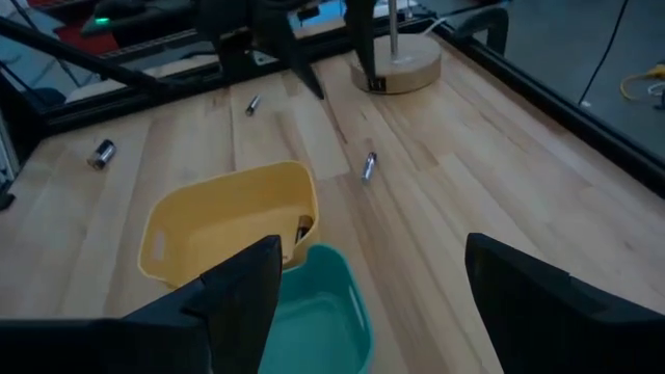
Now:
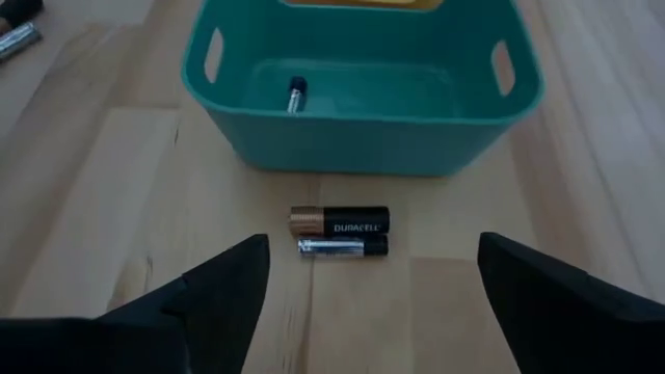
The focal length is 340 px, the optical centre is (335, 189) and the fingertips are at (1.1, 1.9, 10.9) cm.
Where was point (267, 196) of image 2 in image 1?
out of view
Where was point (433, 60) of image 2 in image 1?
[321, 289]
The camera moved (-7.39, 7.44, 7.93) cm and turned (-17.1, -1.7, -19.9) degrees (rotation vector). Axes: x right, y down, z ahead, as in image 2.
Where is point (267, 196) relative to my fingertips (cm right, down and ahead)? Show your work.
Match in image 1: out of view, so can't triangulate
Depth by eye ≈ 18.1 cm
Right of the camera = (x - centre x) · depth / focal length = (267 - 335) · 18.1 / 340 = -3.6 cm
Down from the camera = (y - centre y) · depth / focal length = (196 - 189) · 18.1 / 340 = 0.4 cm
From the fingertips = (right, down, depth) - fingertips = (-3.6, 0.4, 18.1) - (1.1, 1.9, 10.9) = (-4.7, -1.5, 7.2) cm
Between the fingers? no
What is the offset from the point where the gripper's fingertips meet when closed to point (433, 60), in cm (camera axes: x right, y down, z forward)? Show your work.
Match in image 1: (321, 289)
Lens distortion: small
With the camera's turn undone = (321, 289) rotated by (17.1, 1.7, 19.9) degrees = (317, 178)
Shift in y = 178 - 60 = 118 px
Pixels from centre = 178 - 189 = -11 px
Depth = (focal length · move down - pixels from centre · move ahead) / shift = (340 · 7.44 - (-11) · 7.93) / 118 = (2529.6 - (-87.23)) / 118 = 2616.83 / 118 = 22.2 cm
Right of the camera = (x - centre x) · depth / focal length = (433 - 335) · 22.2 / 340 = 6.4 cm
Down from the camera = (y - centre y) · depth / focal length = (60 - 189) · 22.2 / 340 = -8.4 cm
From the fingertips = (right, down, depth) - fingertips = (6.4, -8.4, 22.2) - (1.1, 1.9, 10.9) = (5.3, -10.3, 11.3) cm
Between the fingers? no
